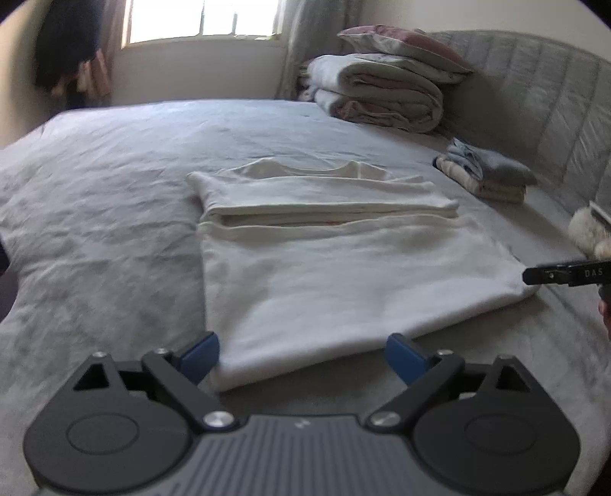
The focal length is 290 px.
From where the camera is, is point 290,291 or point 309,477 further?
point 290,291

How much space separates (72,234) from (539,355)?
0.47 metres

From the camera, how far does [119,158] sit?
419mm

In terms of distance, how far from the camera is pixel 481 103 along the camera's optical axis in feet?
2.73

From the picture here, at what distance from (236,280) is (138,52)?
254.9cm

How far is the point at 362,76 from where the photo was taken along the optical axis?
864 mm

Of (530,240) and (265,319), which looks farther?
(530,240)

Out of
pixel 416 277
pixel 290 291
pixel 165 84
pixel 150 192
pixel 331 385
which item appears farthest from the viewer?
pixel 165 84

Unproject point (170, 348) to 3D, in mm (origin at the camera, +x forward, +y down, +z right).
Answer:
(155, 49, -80)

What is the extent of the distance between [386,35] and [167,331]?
4.267 ft

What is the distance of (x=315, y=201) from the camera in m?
0.32

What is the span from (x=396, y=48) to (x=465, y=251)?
102.6 cm

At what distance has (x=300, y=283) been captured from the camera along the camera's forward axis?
0.697ft

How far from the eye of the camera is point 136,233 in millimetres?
244

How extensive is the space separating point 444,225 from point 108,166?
1.736 ft

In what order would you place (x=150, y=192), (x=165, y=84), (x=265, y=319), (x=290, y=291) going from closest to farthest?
(x=265, y=319)
(x=290, y=291)
(x=150, y=192)
(x=165, y=84)

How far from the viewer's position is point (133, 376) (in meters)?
0.08

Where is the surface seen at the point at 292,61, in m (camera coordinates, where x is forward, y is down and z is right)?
(1.811, -1.607, -0.076)

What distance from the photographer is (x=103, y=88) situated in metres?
1.49

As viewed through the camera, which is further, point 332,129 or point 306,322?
point 332,129

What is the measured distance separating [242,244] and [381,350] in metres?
0.14

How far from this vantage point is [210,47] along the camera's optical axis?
170.8 centimetres

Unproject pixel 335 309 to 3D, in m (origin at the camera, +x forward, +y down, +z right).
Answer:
(0.192, 0.029, 0.022)
